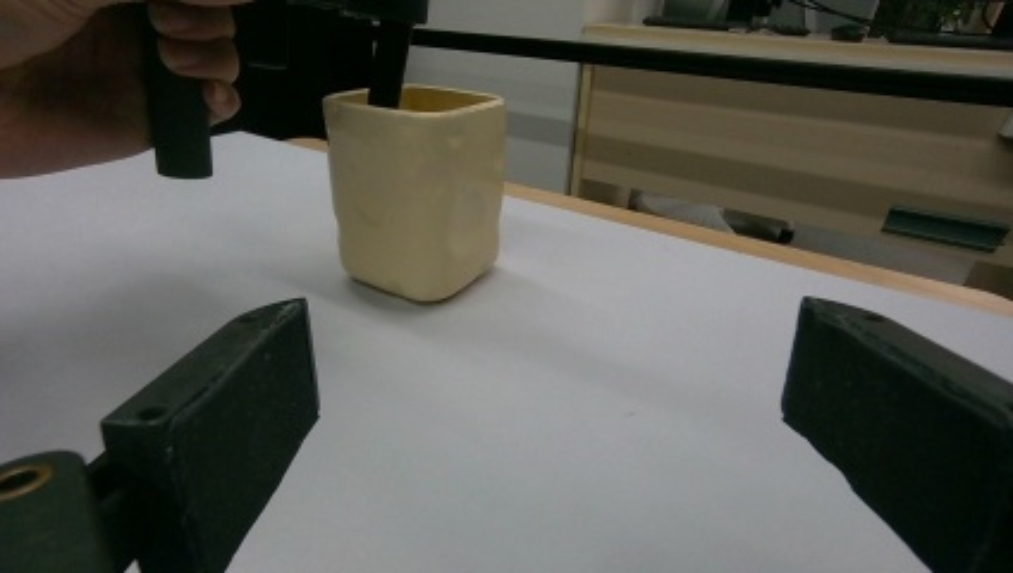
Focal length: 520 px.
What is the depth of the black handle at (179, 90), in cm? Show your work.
Real size ≈ 2.3 cm
Edges: (146, 94), (200, 88)
Apparent size = √((200 − 146)² + (94 − 88)²) = 54 px
Distance from the camera = focal length × real size ÷ apparent size = 520 × 2.3 ÷ 54 = 22.1 cm
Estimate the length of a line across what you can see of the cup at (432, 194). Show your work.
Real size ≈ 9.7 cm
Edges: (333, 194), (500, 194)
Apparent size = 500 − 333 = 167 px
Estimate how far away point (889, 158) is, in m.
1.16
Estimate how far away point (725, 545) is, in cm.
17.9
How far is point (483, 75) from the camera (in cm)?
155.9
